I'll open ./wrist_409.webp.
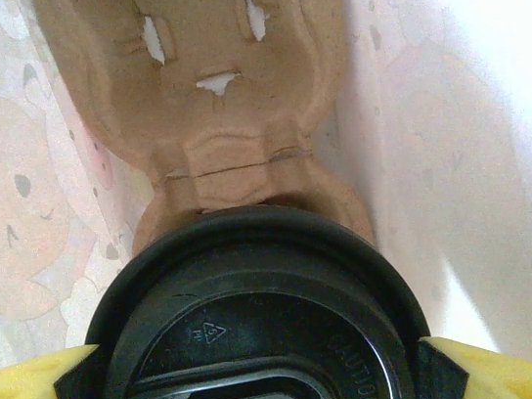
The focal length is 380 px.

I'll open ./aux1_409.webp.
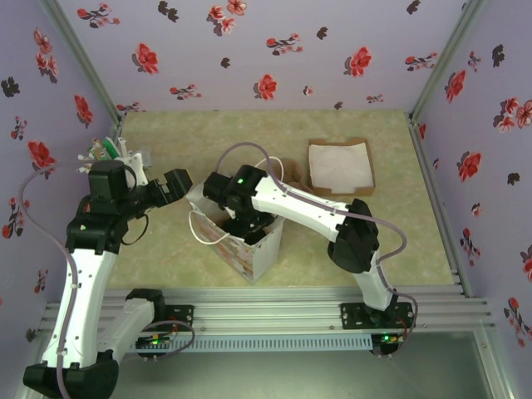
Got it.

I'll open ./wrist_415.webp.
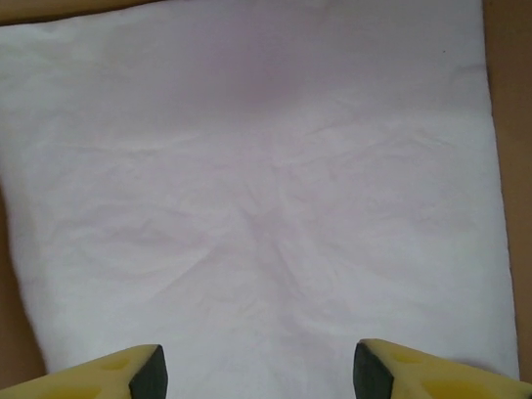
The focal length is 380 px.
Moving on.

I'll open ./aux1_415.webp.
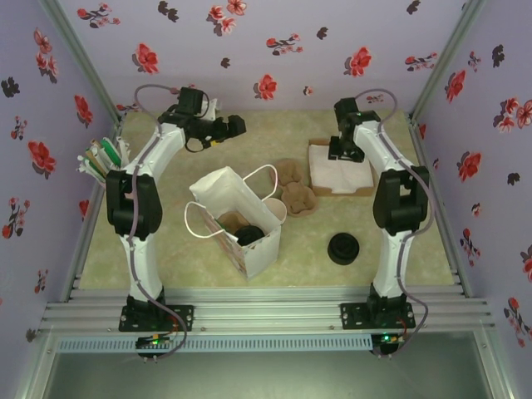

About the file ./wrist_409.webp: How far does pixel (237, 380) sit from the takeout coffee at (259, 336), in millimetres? 11 mm
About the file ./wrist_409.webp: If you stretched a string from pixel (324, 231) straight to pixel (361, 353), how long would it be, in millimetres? 29 mm
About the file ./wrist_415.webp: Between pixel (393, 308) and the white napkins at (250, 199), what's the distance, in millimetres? 80 mm
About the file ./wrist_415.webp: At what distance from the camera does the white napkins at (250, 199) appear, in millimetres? 163 mm
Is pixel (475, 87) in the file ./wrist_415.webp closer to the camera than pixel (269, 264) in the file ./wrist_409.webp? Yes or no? No
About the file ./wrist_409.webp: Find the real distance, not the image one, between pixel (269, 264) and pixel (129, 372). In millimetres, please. 37 mm
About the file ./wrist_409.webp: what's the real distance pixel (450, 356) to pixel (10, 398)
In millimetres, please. 85 mm
